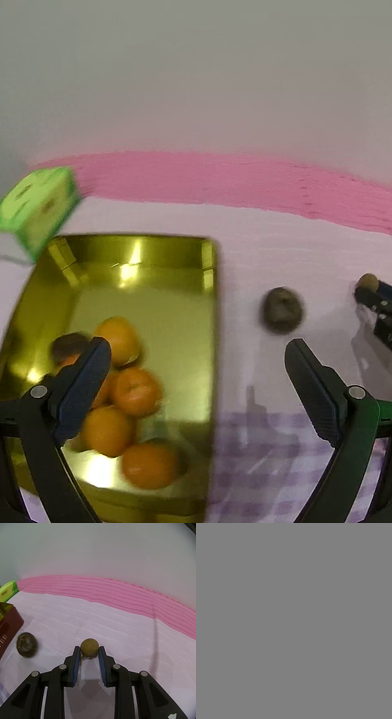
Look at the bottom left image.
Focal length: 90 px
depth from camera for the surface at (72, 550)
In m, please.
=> 0.261 m
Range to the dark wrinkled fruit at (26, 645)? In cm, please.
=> 11.1 cm
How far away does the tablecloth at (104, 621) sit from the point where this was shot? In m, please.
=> 0.174 m
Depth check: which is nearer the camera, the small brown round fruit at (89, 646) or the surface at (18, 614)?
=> The small brown round fruit at (89, 646)
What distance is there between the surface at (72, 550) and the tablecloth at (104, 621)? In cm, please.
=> 29.1 cm
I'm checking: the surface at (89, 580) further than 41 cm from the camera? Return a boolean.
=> False
